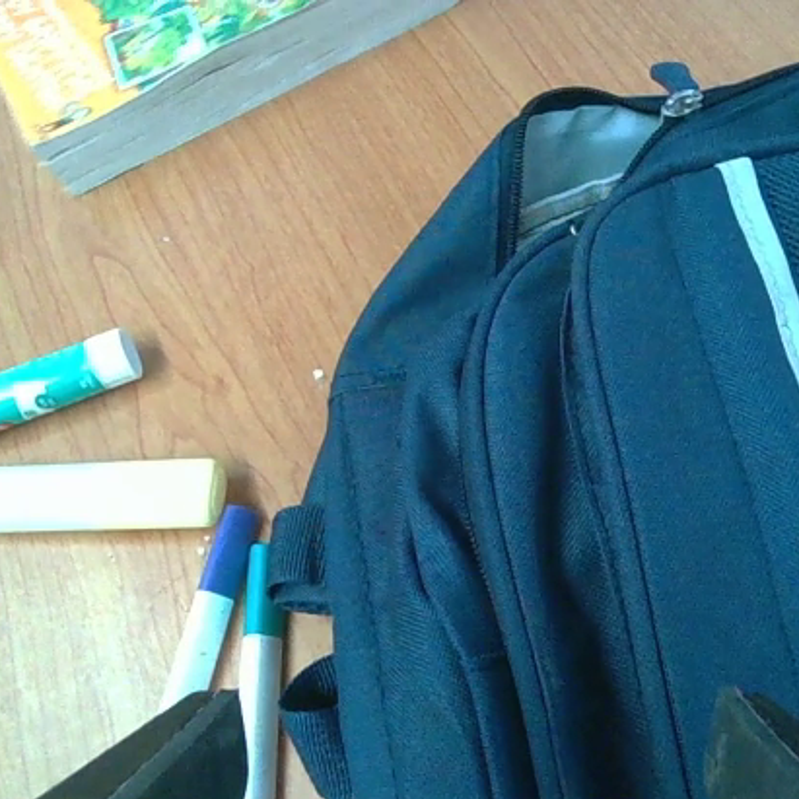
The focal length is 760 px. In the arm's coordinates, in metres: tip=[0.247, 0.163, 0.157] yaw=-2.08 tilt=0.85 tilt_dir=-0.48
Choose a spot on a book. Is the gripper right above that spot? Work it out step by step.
Book: at (111, 82)
Where the gripper would land: (487, 756)
Error right in the image ≈ -0.156 m
Error up in the image ≈ 0.260 m
Image right, in the arm's axes = (cos(yaw), sin(yaw)) = (cos(-2.08), sin(-2.08)) = (-0.487, -0.873)
Image up, in the arm's axes = (-sin(yaw), cos(yaw)) = (0.873, -0.487)
Move = error right × image right + error up × image up = -0.156 × (-0.487, -0.873) + 0.260 × (0.873, -0.487) = (0.303, 0.010) m
New position = tip + move = (0.247, 0.163) + (0.303, 0.010) = (0.550, 0.173) m
Length of the move = √(0.303² + 0.010²) = 0.303 m
Lined up (within 0.02 m)? 0.303 ≥ 0.02, so no
